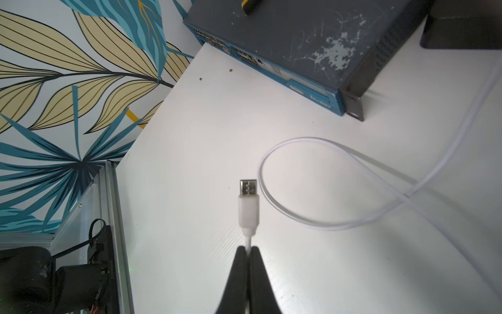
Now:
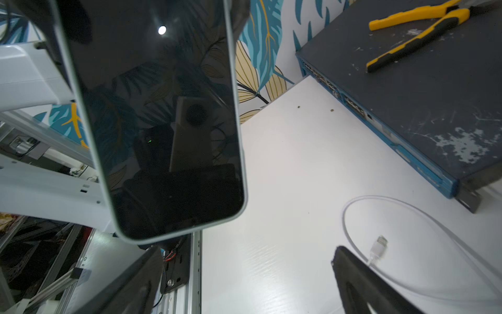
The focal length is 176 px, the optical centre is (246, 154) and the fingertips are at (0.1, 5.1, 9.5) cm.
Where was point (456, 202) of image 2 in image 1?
[347, 117]
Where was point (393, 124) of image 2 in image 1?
[276, 58]
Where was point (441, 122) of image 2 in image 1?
[314, 39]
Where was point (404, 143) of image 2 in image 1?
[291, 74]
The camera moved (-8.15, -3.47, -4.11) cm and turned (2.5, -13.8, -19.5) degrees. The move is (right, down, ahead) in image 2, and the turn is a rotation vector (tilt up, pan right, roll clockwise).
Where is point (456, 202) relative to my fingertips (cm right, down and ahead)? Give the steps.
Match in image 1: (347, 117)
Lens distortion: small
Without the rotation = (347, 117) rotated by (-2.5, 13.8, 19.5) degrees = (420, 169)
Shift in x = 420 − 456 = -36 px
Pixels from centre = 420 − 246 = 174 px
Depth = (focal length × move right − pixels from centre × move ahead) / shift = (176 × (-8.15) − 174 × (-4.11)) / (-36) = (-1434.4 − (-715.14)) / (-36) = -719.26 / (-36) = 20.0 cm
Right of the camera ≈ 23.8 cm
Down from the camera ≈ 5.1 cm
From the fingertips = (right, down, depth) − fingertips = (23.8, 5.1, 20.0) − (0.1, 5.1, 9.5) = (23.7, 0.0, 10.5) cm
Between the fingers? no
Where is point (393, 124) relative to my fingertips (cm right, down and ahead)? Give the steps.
Match in image 1: (276, 58)
Lens distortion: small, but non-square pixels can throw off triangulation
Depth ≈ 24.0 cm
Right of the camera ≈ 20.0 cm
Down from the camera ≈ -3.8 cm
From the fingertips = (right, down, depth) − fingertips = (20.0, -3.8, 24.0) − (0.1, 5.1, 9.5) = (19.9, -8.9, 14.5) cm
Between the fingers? no
